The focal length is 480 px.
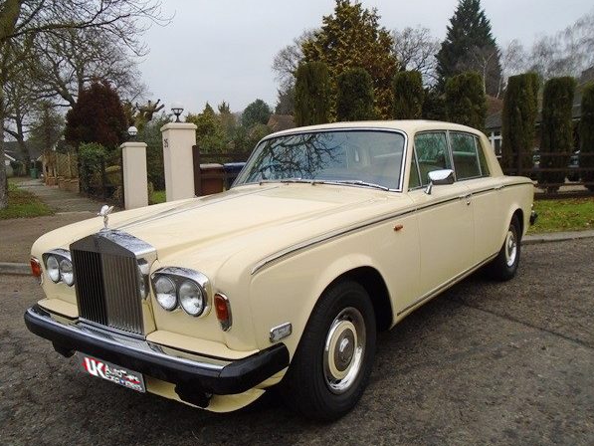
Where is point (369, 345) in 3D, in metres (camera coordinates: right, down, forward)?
(0.43, 0.72, 2.86)

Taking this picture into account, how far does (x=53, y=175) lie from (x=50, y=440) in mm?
30195

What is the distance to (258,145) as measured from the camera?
4449 millimetres

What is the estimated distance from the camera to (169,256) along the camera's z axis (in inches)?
93.4

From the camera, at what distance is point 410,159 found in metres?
3.52

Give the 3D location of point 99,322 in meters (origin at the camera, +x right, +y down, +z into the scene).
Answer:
(-1.05, 0.53, 2.59)

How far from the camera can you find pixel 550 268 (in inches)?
227

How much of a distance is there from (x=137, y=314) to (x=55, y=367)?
1564mm

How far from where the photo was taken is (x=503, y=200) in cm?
477

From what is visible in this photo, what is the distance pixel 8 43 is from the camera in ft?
42.1

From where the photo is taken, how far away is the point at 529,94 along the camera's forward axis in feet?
41.1

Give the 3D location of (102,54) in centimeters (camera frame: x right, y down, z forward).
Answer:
(-548, -476, 1366)

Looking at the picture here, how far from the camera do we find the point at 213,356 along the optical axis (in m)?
2.10

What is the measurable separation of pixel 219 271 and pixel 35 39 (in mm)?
13535

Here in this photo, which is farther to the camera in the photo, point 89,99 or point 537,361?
point 89,99

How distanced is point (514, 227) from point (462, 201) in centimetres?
166

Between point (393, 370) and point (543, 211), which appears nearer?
point (393, 370)

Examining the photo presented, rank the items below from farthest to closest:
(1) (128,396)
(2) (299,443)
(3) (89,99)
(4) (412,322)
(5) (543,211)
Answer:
(3) (89,99)
(5) (543,211)
(4) (412,322)
(1) (128,396)
(2) (299,443)

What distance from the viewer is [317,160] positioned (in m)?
3.79

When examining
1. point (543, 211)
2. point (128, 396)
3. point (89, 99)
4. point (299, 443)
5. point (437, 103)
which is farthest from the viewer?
point (89, 99)

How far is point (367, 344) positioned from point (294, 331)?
28.2 inches

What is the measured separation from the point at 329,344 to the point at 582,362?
1.90 m
